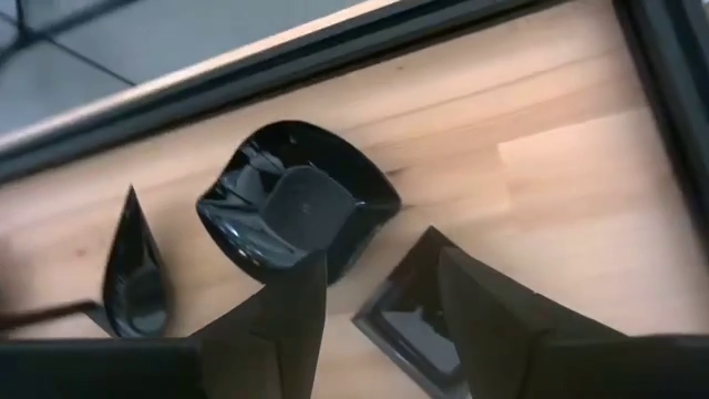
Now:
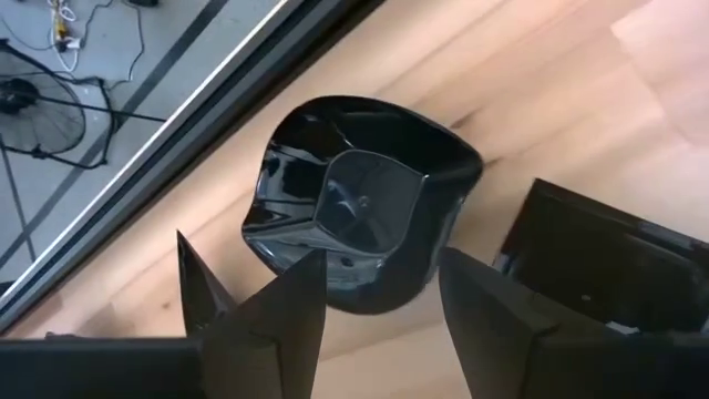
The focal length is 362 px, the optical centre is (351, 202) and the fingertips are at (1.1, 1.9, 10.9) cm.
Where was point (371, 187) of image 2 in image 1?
[315, 199]
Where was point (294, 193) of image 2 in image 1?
[250, 185]
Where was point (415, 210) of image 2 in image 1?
[344, 225]
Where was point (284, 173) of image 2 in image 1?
[249, 167]
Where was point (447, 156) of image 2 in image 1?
[377, 193]
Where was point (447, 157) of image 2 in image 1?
[377, 194]
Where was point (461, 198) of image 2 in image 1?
[378, 226]
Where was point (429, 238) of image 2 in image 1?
[350, 248]
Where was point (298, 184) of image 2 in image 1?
[256, 179]
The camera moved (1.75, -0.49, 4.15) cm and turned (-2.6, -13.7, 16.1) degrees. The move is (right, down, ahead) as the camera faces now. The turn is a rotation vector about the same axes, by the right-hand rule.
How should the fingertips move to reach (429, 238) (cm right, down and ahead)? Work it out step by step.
In image 1: (350, 248)
Lens distortion: small
With the camera's turn undone = (350, 248) rotated by (2.6, 13.7, -16.1) degrees = (448, 219)
Shift in x = 448 - 429 = 19 px
Pixels from centre = 448 - 351 = 97 px
Depth = (focal length * move right - pixels from centre * move ahead) / shift = (362 * 1.75 - 97 * 4.15) / 19 = (633.5 - 402.55) / 19 = 230.95 / 19 = 12.2 cm
Right of the camera = (x - centre x) * depth / focal length = (429 - 351) * 12.2 / 362 = 2.6 cm
Down from the camera = (y - centre y) * depth / focal length = (238 - 202) * 12.2 / 362 = 1.2 cm
From the fingertips = (right, down, depth) - fingertips = (2.6, 1.2, 12.2) - (1.1, 1.9, 10.9) = (1.5, -0.7, 1.3) cm
Between the fingers? maybe
